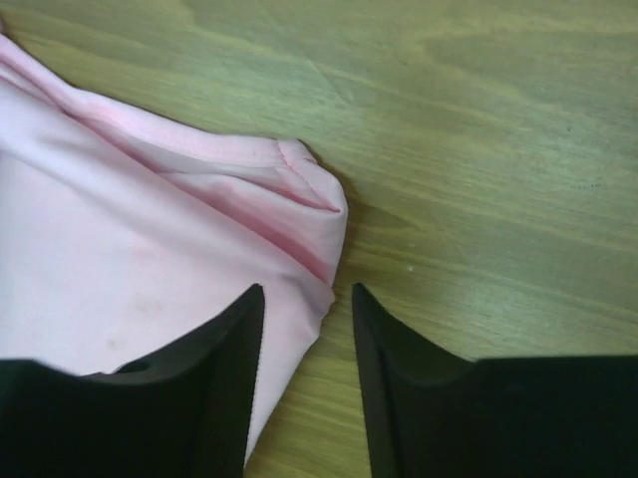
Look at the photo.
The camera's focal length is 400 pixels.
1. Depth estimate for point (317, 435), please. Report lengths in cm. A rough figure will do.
Close to 22 cm.
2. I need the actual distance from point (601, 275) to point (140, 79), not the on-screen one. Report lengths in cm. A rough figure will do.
approx 23 cm
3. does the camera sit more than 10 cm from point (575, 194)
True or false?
True.
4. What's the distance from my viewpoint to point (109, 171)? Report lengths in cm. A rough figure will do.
Point (109, 171) sits about 20 cm away.
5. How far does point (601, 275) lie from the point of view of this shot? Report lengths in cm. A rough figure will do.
Roughly 16 cm.
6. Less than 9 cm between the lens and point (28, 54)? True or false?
False.
